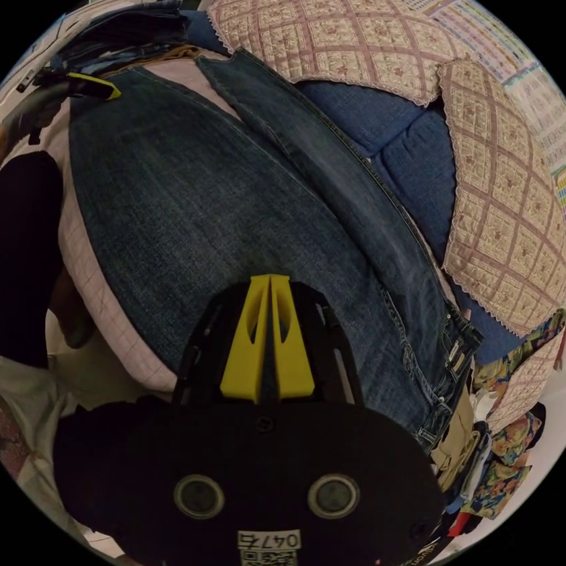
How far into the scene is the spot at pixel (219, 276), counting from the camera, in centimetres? I'd estimate 25.5 cm.
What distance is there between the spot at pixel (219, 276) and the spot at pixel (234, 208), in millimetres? Estimated: 121 mm.
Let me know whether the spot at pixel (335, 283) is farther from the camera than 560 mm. no
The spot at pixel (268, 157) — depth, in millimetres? 358 mm from the camera.
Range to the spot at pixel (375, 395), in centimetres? The spot at pixel (375, 395) sits about 31.7 cm away.
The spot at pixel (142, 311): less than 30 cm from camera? yes
